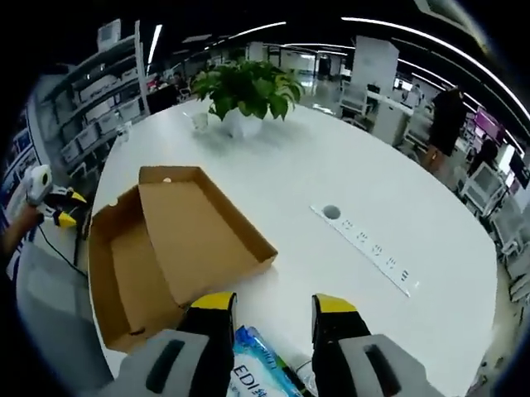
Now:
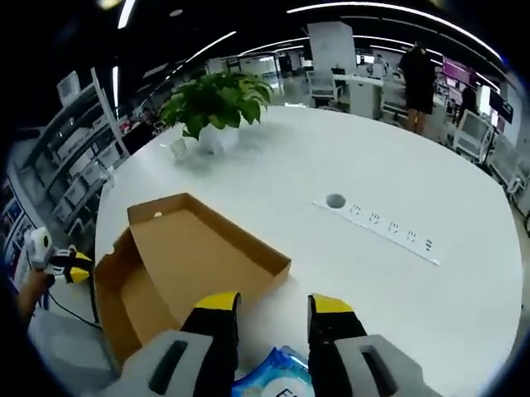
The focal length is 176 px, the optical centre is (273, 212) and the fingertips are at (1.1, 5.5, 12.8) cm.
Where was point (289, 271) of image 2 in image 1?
[272, 262]
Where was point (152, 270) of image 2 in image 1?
[153, 234]
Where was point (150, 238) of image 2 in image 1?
[156, 201]
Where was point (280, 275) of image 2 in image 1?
[264, 263]
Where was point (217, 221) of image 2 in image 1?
[221, 201]
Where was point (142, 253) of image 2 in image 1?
[145, 214]
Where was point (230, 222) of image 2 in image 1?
[233, 206]
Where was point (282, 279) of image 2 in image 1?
[265, 268]
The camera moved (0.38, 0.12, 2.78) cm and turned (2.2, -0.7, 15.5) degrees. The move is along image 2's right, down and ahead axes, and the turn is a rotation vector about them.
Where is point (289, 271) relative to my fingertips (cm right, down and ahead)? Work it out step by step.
Same point in image 1: (272, 262)
Lens distortion: small
Corrected for the turn = (272, 262) rotated by (-2.2, 0.7, -15.5) degrees = (289, 267)
Shift in y = 267 - 271 = -4 px, too small to triangulate
Depth ≈ 26.3 cm
Right of the camera ≈ 2.5 cm
Down from the camera ≈ 9.3 cm
From the fingertips = (right, down, depth) - fingertips = (2.5, 9.3, 26.3) - (1.1, 5.5, 12.8) = (1.4, 3.8, 13.5) cm
Between the fingers? no
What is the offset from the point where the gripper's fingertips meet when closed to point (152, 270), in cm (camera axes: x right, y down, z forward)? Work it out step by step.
Same point in image 1: (153, 234)
Lens distortion: too large to triangulate
Depth ≈ 19.8 cm
Right of the camera ≈ -17.2 cm
Down from the camera ≈ 8.2 cm
From the fingertips = (right, down, depth) - fingertips = (-17.2, 8.2, 19.8) - (1.1, 5.5, 12.8) = (-18.3, 2.7, 7.0) cm
Between the fingers? no
